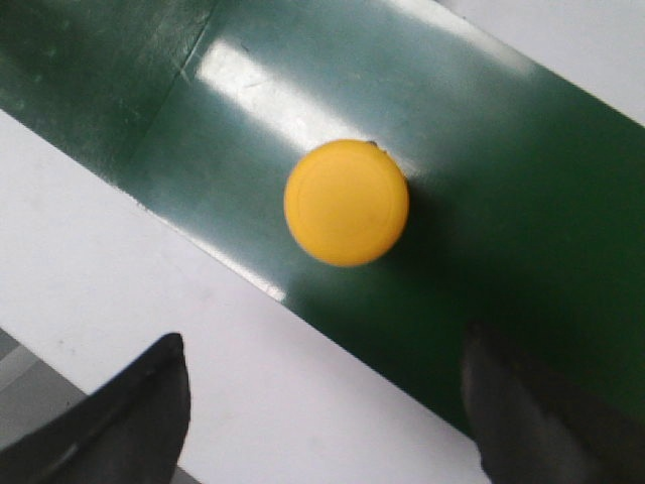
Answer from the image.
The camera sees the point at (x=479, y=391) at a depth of 10.5 cm.
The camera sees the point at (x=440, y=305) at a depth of 22.0 cm.
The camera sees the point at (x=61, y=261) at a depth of 32.4 cm.
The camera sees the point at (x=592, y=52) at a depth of 26.7 cm.
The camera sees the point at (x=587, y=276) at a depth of 21.0 cm.
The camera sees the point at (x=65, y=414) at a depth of 7.9 cm.
